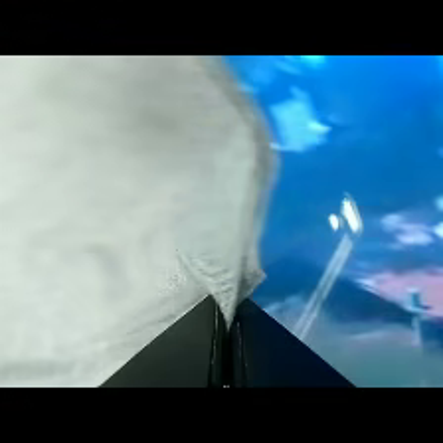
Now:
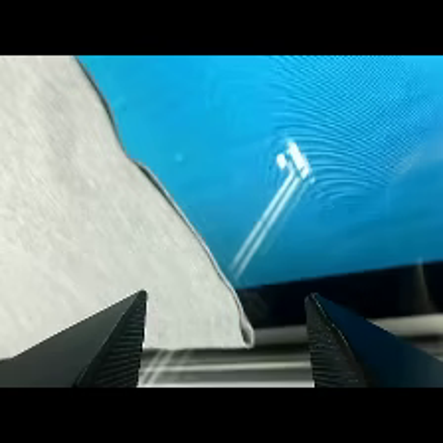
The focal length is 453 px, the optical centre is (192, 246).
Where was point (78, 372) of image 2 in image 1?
on the gripper
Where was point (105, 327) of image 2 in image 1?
on the gripper
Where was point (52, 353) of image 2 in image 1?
on the gripper
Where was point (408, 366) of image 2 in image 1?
on the gripper
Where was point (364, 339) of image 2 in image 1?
on the gripper
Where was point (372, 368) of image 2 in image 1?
on the gripper
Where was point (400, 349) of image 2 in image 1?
on the gripper
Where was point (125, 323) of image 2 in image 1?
on the gripper
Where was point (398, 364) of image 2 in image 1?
on the gripper
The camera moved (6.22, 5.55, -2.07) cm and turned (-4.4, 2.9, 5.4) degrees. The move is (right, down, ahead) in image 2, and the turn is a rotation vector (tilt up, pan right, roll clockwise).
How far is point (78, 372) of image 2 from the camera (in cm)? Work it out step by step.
Same point in image 1: it moves with the camera, so can't triangulate
Estimated depth ≈ 12.4 cm
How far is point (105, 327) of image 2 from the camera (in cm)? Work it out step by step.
Same point in image 1: it moves with the camera, so can't triangulate
Estimated depth ≈ 14.0 cm
